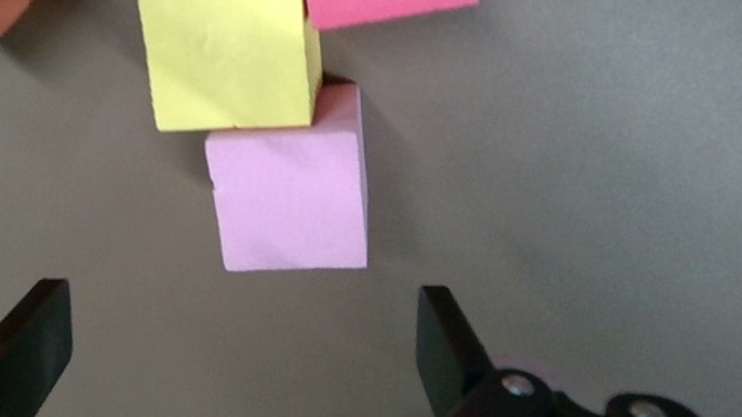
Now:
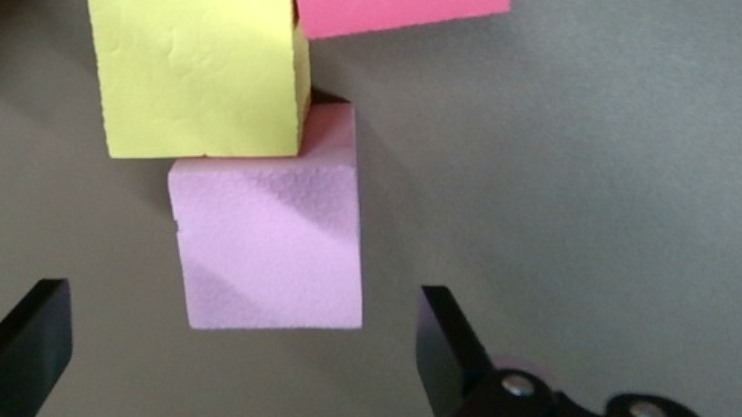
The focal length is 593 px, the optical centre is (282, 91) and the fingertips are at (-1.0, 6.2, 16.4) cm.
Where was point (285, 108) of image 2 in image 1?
[299, 87]
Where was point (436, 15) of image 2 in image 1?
[419, 8]
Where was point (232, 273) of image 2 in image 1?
[258, 223]
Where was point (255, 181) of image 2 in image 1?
[275, 147]
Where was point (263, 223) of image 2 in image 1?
[283, 181]
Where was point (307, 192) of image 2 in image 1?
[318, 155]
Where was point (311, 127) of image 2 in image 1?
[321, 102]
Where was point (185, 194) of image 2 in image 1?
[219, 158]
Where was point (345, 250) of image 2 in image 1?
[350, 202]
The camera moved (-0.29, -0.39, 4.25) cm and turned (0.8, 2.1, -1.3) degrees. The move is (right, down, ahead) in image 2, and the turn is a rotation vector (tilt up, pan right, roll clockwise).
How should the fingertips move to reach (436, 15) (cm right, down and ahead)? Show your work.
Match in image 1: (419, 8)
Lens distortion: small
Corrected for the turn = (419, 8) rotated by (-0.8, -2.1, 1.3) degrees = (398, 20)
Shift in x = 398 - 436 = -38 px
Pixels from centre = 398 - 282 = 116 px
Depth = (focal length * move right - pixels from centre * move ahead) / shift = (593 * (-0.29) - 116 * 4.25) / (-38) = (-171.97 - 493) / (-38) = -664.97 / (-38) = 17.5 cm
Right of the camera = (x - centre x) * depth / focal length = (436 - 282) * 17.5 / 593 = 4.5 cm
Down from the camera = (y - centre y) * depth / focal length = (15 - 91) * 17.5 / 593 = -2.2 cm
From the fingertips = (right, down, depth) - fingertips = (4.5, -2.2, 17.5) - (-1.0, 6.2, 16.4) = (5.5, -8.4, 1.1) cm
Would the fingertips close on that exact spot? no
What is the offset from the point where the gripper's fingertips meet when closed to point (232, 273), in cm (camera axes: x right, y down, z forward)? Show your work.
Match in image 1: (258, 223)
Lens distortion: small
Corrected for the turn = (258, 223) rotated by (-0.8, -2.1, 1.3) degrees = (233, 231)
Shift in y = 231 - 273 = -42 px
Pixels from centre = 231 - 91 = 140 px
Depth = (focal length * move down - pixels from centre * move ahead) / shift = (593 * (-0.39) - 140 * 4.25) / (-42) = (-231.27 - 595) / (-42) = -826.27 / (-42) = 19.7 cm
Right of the camera = (x - centre x) * depth / focal length = (232 - 282) * 19.7 / 593 = -1.7 cm
Down from the camera = (y - centre y) * depth / focal length = (273 - 91) * 19.7 / 593 = 6.0 cm
From the fingertips = (right, down, depth) - fingertips = (-1.7, 6.0, 19.7) - (-1.0, 6.2, 16.4) = (-0.7, -0.2, 3.3) cm
Would the fingertips close on that exact spot? no
